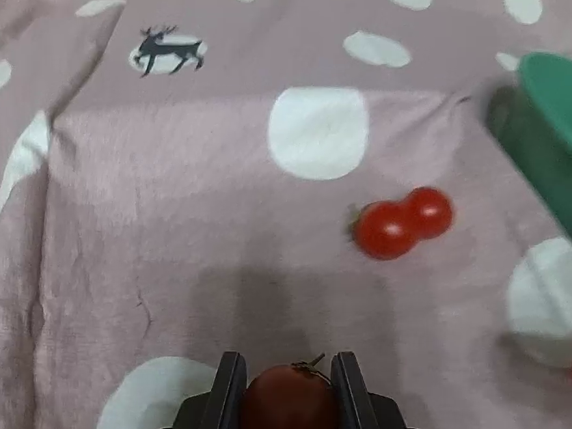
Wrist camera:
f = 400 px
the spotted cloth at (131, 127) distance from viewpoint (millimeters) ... 207
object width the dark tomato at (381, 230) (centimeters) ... 2.8
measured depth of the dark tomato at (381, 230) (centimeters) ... 18.8
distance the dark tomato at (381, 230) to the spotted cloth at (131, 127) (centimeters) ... 14.8
